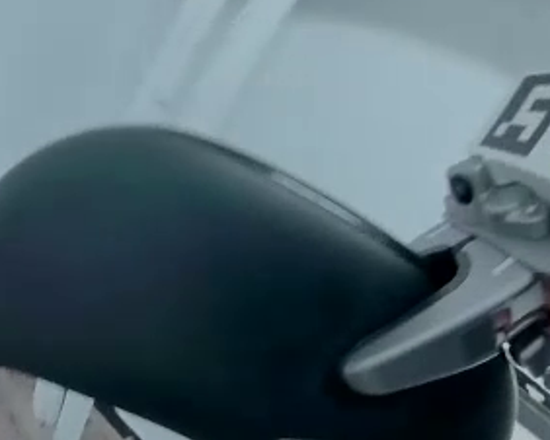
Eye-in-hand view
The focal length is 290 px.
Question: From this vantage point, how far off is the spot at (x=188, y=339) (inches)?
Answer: 5.2 in

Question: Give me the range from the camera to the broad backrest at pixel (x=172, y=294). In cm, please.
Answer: 13.4 cm

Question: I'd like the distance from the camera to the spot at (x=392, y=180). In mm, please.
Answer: 717 mm

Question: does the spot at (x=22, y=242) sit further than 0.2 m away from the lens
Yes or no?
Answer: no

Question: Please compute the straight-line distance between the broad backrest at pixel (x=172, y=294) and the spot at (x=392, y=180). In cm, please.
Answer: 68.2 cm

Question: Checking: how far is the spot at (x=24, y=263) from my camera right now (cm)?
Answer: 12.6 cm

